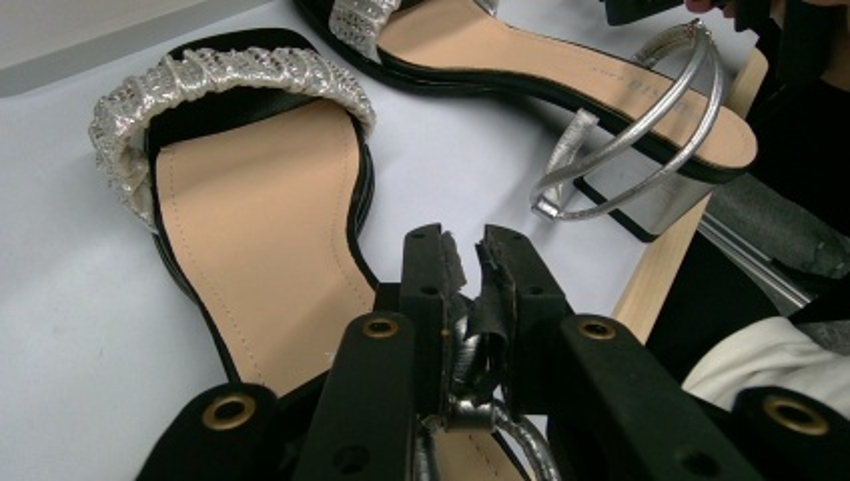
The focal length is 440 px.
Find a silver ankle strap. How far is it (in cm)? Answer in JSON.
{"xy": [686, 35], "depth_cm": 18.4}
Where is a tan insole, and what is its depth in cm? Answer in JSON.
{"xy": [444, 35], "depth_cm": 23.3}
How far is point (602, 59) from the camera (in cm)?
21.4
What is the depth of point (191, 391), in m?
0.136
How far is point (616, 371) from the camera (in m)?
0.062
